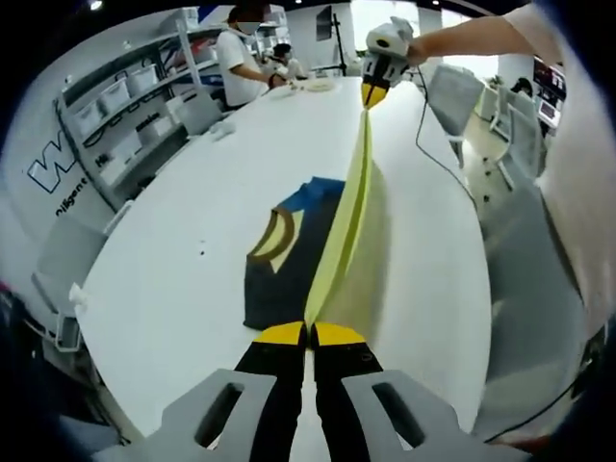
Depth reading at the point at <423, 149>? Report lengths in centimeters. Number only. 54.3
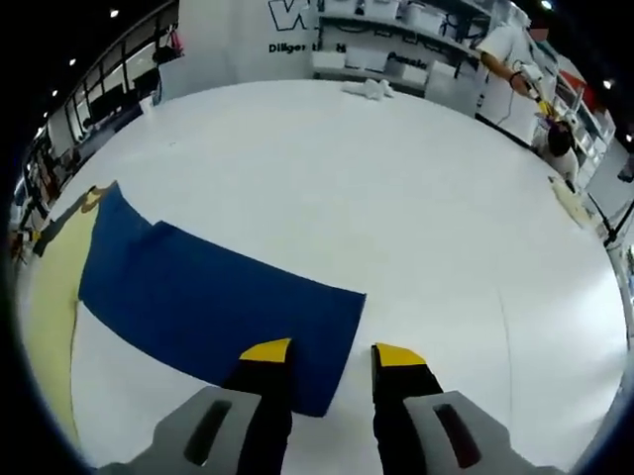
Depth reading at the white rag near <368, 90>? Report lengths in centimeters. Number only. 46.2
